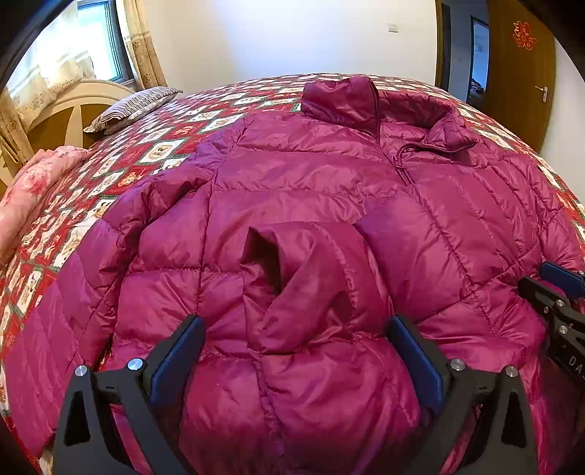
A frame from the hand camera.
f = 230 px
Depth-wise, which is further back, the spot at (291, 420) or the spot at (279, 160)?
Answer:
The spot at (279, 160).
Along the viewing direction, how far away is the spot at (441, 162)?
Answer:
7.3 in.
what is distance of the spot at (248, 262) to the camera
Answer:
4.3 in.
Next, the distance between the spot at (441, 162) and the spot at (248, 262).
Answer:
8.5 in.
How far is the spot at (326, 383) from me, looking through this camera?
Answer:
2.8 in.
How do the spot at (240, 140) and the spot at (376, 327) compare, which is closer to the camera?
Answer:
The spot at (376, 327).
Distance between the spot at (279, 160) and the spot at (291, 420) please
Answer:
7.0 in.
